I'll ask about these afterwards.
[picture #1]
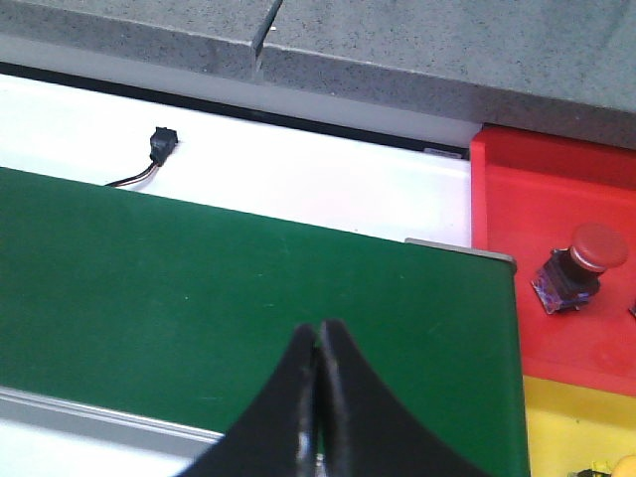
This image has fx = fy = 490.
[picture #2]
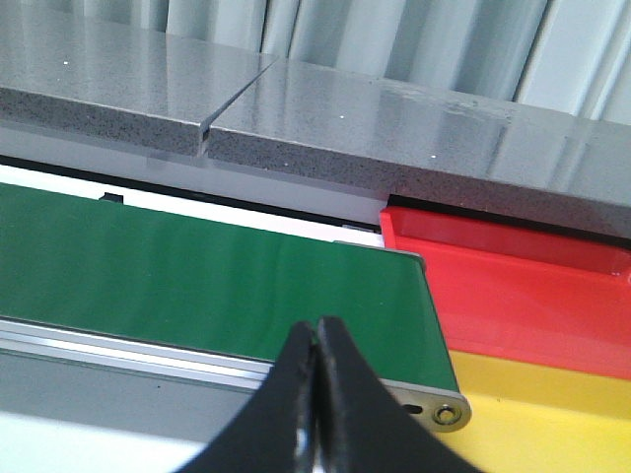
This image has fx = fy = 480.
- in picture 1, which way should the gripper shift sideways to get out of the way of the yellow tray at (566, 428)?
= left
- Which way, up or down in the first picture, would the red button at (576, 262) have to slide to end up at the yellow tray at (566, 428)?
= down
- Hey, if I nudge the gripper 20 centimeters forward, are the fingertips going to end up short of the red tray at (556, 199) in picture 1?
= Yep.
